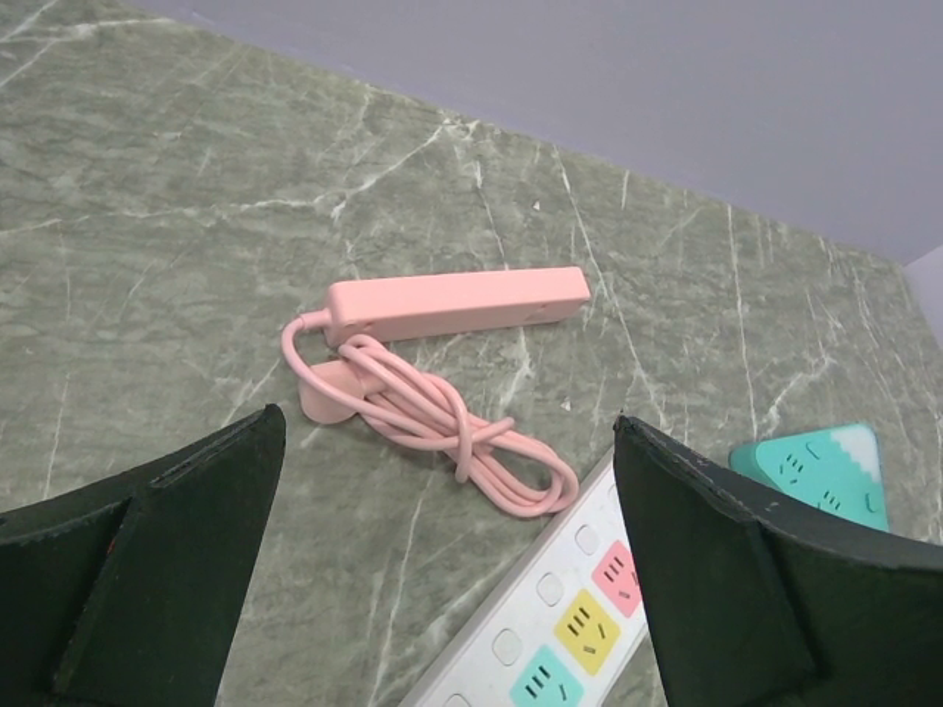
Which would a lidar pulse from the camera bounce back from sooner: the teal triangular socket block located at [822, 467] or the white power strip?
Answer: The white power strip.
Sweeping across the image from its left edge, which of the teal triangular socket block located at [822, 467] or the white power strip would the gripper draw level with first?
Answer: The white power strip.
Interpolating halfway from the white power strip toward the teal triangular socket block located at [822, 467], is the new point to the left or right of where you started?
Answer: Right.
A graduated filter darkens the photo progressively toward its top edge. Which of the white power strip or the teal triangular socket block located at [822, 467] gets darkened more?
Answer: The teal triangular socket block.
Looking from the bottom of the picture upward, is the teal triangular socket block located at [822, 467] seen earlier than the white power strip?
Answer: No.
If two balls were rolled at equal speed straight from the camera, one to the white power strip and one to the teal triangular socket block located at [822, 467], which object would be hit later, the teal triangular socket block located at [822, 467] or the white power strip?
Answer: The teal triangular socket block.
